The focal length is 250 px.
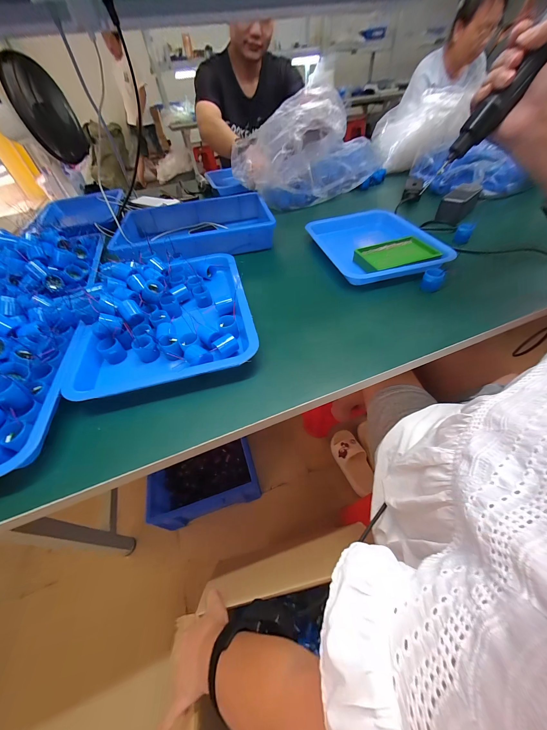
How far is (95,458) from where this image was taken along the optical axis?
0.327 m

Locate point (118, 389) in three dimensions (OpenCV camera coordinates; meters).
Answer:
(-0.199, 0.031, 0.318)

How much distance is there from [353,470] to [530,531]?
35.08 inches

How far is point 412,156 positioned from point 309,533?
4.600ft

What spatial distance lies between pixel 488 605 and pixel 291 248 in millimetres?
677

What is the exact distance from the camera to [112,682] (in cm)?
67.2

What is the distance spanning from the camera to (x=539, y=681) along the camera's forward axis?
0.085 meters

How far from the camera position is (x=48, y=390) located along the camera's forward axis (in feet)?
1.087

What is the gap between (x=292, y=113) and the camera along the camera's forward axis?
0.725m

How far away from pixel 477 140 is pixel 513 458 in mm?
381

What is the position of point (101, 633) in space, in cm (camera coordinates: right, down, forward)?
(-55.5, 86.7, 80.5)

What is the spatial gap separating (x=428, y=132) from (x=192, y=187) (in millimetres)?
923

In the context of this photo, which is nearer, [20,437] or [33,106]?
[20,437]

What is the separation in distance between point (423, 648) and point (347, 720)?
0.180 feet

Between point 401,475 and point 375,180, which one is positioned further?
point 375,180

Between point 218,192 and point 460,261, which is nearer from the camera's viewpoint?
point 460,261

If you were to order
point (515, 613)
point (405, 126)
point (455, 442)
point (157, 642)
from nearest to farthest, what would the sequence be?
point (515, 613)
point (455, 442)
point (157, 642)
point (405, 126)

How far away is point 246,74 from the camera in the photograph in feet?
3.639

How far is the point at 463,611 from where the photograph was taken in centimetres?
12.3

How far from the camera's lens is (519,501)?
0.464 feet

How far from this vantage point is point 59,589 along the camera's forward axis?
860mm

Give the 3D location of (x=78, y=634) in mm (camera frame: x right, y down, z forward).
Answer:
(-624, 861, 795)

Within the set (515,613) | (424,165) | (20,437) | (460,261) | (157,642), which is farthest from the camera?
(424,165)
